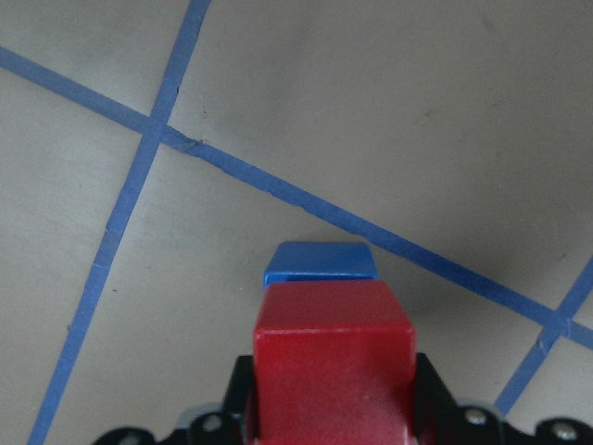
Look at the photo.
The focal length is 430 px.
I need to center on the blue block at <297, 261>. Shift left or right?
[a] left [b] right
[a] left
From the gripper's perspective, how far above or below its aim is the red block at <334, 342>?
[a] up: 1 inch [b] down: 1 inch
[a] up: 1 inch
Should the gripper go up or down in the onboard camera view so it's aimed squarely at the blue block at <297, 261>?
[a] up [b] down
[a] up
